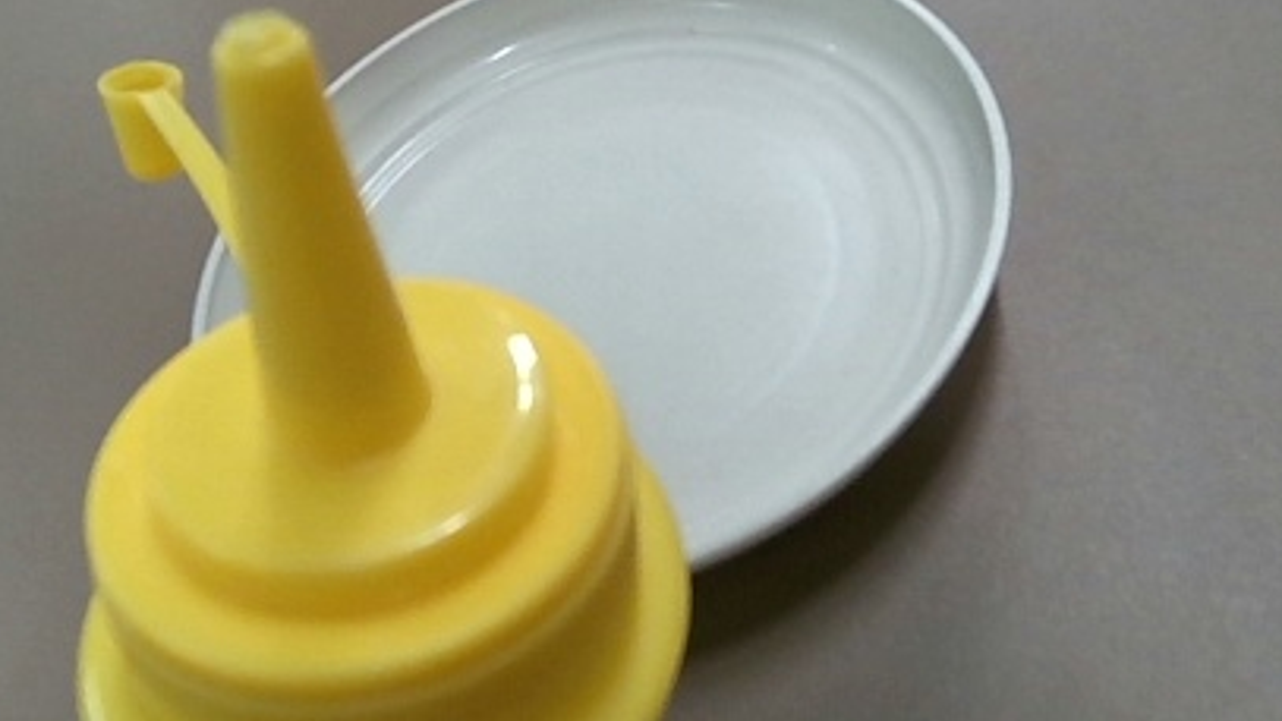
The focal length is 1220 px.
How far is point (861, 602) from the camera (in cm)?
23.8
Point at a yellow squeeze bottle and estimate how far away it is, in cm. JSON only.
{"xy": [389, 618], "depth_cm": 7.9}
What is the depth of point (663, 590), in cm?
9.6
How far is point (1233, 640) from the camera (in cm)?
21.4
